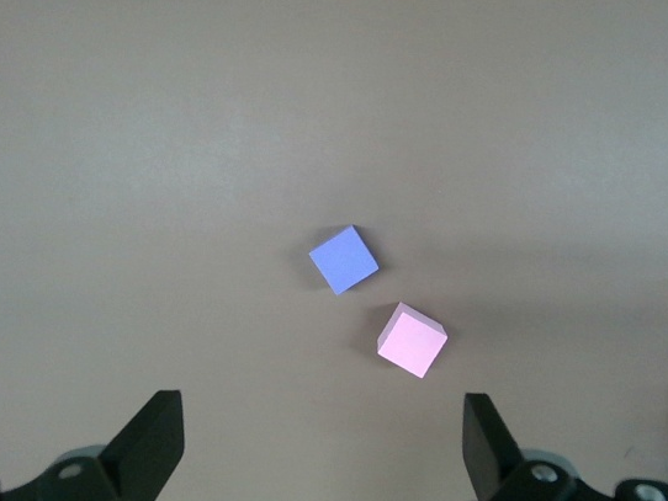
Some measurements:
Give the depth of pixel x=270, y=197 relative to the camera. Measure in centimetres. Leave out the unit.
62.1
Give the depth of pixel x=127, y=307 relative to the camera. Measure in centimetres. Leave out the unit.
64.4
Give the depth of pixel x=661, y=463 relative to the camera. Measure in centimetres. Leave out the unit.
63.7
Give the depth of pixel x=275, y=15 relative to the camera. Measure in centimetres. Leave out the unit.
59.8
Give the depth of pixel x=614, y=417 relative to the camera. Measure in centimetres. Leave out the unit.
63.3
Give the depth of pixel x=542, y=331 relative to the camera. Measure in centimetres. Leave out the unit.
62.5
